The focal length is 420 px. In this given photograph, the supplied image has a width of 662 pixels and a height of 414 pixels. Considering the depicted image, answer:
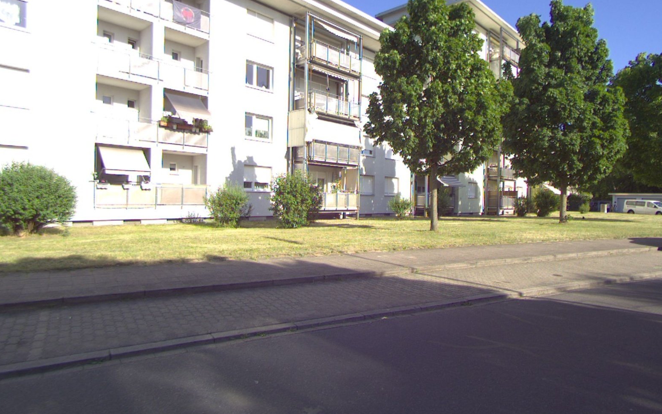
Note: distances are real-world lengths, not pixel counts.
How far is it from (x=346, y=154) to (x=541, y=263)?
1732cm

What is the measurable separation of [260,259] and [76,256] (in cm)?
341

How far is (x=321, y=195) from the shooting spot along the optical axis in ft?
66.5

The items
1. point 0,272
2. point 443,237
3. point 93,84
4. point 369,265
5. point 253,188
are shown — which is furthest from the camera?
point 253,188

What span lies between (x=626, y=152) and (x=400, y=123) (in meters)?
21.4

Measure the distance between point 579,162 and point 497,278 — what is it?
18.1m

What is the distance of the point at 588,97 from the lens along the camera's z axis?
71.6 ft

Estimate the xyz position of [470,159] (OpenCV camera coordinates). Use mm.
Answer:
(4907, -1633, 14965)

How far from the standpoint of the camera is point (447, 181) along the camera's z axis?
34.3 meters

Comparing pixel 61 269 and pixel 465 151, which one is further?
pixel 465 151

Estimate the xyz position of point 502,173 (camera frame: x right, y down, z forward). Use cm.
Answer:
(1627, -313, 4059)

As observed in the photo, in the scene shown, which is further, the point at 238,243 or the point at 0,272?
the point at 238,243

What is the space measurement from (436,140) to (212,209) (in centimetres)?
945

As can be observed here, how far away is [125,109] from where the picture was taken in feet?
63.1

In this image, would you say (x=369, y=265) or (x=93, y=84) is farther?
(x=93, y=84)

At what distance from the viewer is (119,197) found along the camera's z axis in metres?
17.6

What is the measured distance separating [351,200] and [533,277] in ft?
60.9

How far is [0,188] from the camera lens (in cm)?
1171

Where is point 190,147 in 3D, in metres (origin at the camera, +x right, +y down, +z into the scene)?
(-6.90, -2.79, 20.18)

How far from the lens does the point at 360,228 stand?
15468 mm

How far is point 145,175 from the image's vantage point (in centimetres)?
1882

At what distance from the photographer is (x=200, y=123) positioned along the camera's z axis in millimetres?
20064

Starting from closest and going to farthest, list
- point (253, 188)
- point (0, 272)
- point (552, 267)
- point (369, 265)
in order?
point (0, 272), point (369, 265), point (552, 267), point (253, 188)
